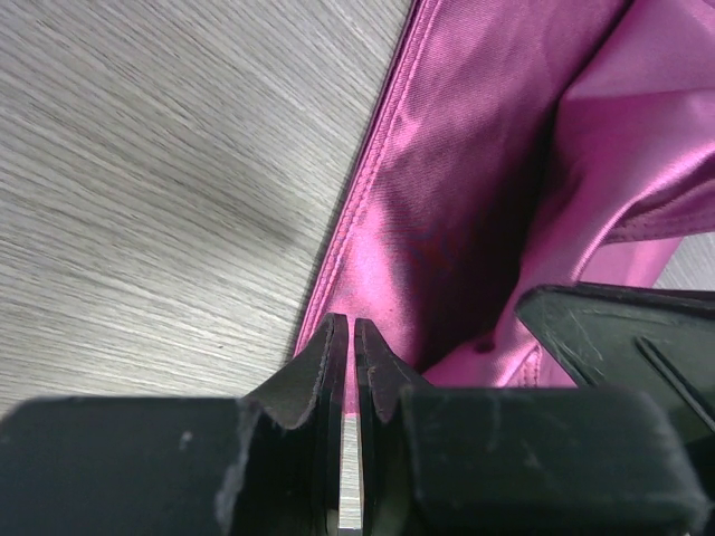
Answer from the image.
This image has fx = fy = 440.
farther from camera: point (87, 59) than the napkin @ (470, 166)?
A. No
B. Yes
A. No
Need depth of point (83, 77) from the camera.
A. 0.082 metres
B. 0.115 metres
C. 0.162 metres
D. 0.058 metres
B. 0.115 metres
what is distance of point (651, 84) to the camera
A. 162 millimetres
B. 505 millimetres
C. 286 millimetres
A. 162 millimetres
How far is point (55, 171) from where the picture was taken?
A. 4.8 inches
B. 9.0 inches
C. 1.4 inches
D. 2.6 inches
A. 4.8 inches
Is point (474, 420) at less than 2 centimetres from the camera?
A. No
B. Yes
A. No
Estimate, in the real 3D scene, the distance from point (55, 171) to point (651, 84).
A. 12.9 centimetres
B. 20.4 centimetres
B. 20.4 centimetres
